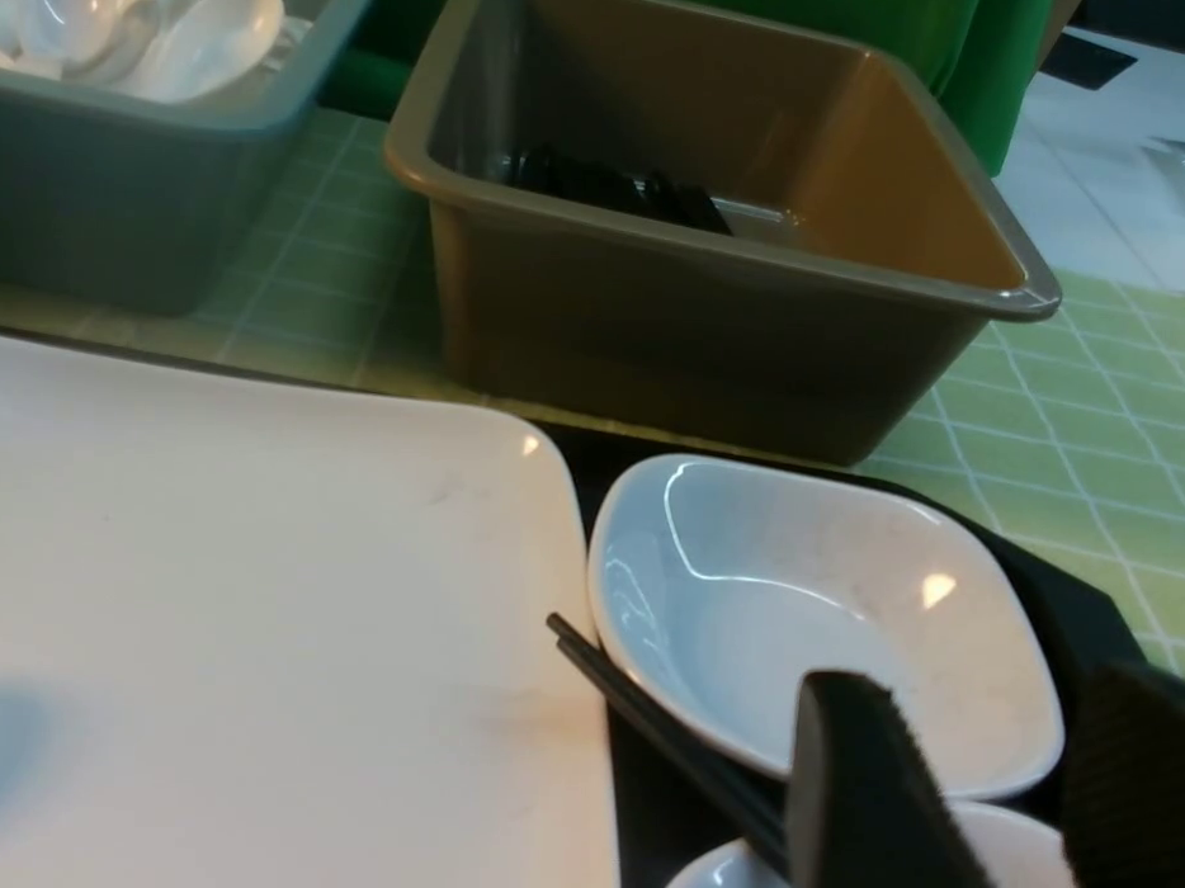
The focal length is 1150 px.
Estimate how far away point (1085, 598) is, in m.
0.346
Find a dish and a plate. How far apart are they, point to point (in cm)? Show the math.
Dish: pixel (774, 575), depth ≈ 37.1 cm
Plate: pixel (227, 575), depth ≈ 31.9 cm
Gap across the image ≈ 16.1 cm
Depth gap = 37.1 - 31.9 = 5.2 cm
Distance = √(gap across the image² + depth gap²) = √(16.1² + 5.2²) = 16.9 cm
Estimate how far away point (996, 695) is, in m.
0.315
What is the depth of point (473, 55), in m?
0.510
